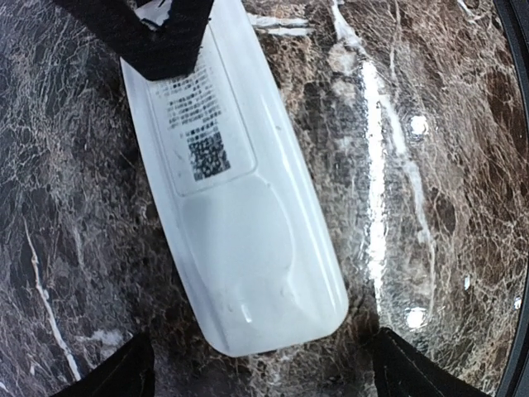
jaw tips to the white remote control at 245,227 forward along the approach axis: 0.005 meters.
side shift to align with the white remote control at 245,227: 0.006 meters to the left.
the white remote control at 245,227 height off gripper centerline, wrist view: 0.048 meters up.
